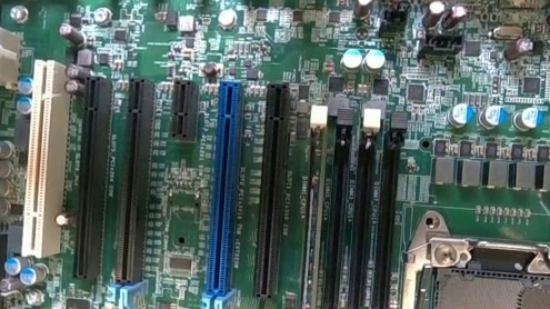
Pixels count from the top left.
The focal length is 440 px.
Prompt: Measured horizontally, which side edge of the photo is a shorter distance from the green motherboard located at 536,190: right or left?
Response: right

Prompt: Sliding the green motherboard located at 536,190 straight sideways out of the frame, which way is the longer trip, left or right?
Response: left

